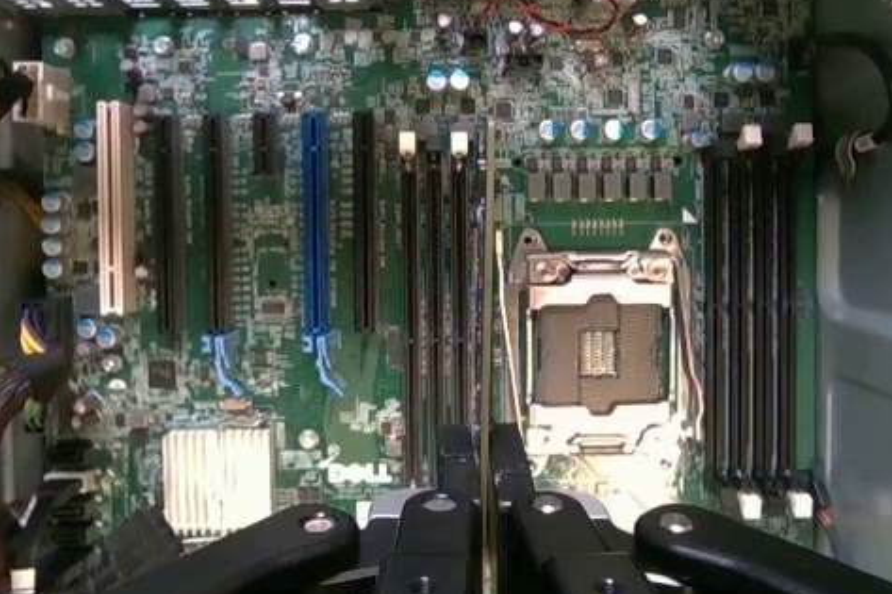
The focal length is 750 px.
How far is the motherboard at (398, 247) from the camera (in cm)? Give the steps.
Physical span: about 31.5 cm
Edges: (44, 247), (811, 247)
Span in pixels = 811 - 44 = 767 px
Distance = focal length * physical span / span in pixels = 750 * 31.5 / 767 = 30.8 cm
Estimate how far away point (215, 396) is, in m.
0.310
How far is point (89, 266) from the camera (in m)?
0.309
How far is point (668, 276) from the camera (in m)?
0.304
